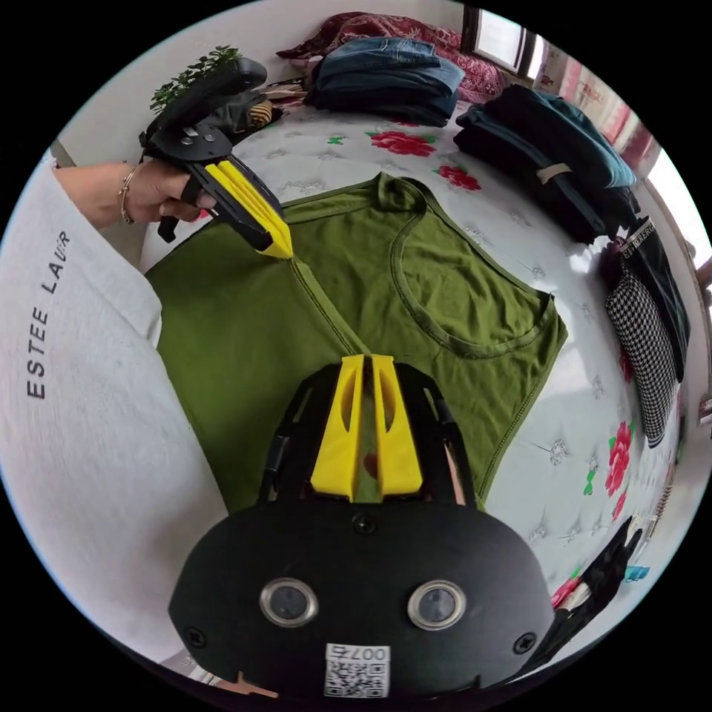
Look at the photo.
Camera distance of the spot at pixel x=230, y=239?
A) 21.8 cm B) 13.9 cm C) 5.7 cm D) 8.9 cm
A) 21.8 cm
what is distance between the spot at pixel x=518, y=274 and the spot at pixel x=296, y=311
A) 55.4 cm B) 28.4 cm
B) 28.4 cm
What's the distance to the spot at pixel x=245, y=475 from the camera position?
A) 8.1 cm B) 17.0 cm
B) 17.0 cm
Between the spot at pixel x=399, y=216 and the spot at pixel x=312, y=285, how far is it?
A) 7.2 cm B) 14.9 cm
B) 14.9 cm
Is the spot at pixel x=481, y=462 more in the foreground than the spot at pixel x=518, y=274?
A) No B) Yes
B) Yes
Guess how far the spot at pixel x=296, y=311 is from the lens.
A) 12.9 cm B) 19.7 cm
B) 19.7 cm
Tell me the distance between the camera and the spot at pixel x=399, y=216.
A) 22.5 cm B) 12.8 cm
A) 22.5 cm
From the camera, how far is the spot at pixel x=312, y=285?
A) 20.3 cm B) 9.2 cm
A) 20.3 cm
